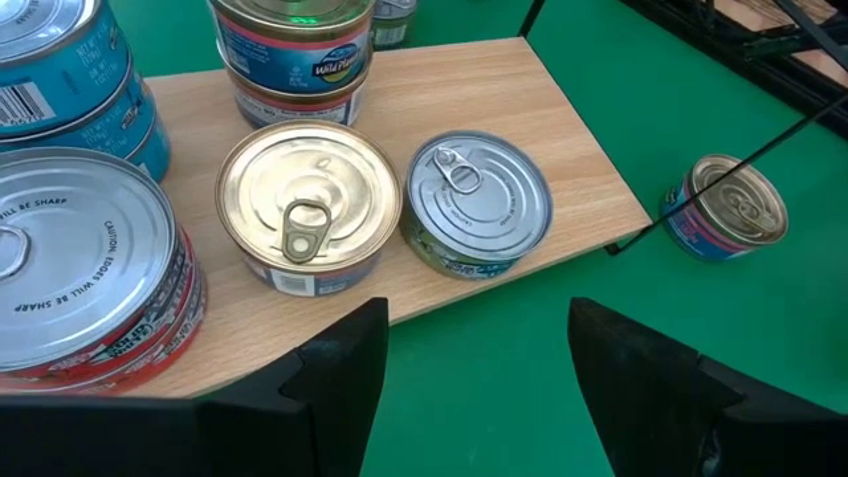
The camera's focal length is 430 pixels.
If you pull the gold-lidded tin at 734,220 toward the centre of the photo, on which side of it are you, right or left?
Answer: left
Cropping away the half of the image without the part of the gold-lidded tin at 734,220, which half would be kept, right or left?
Answer: right
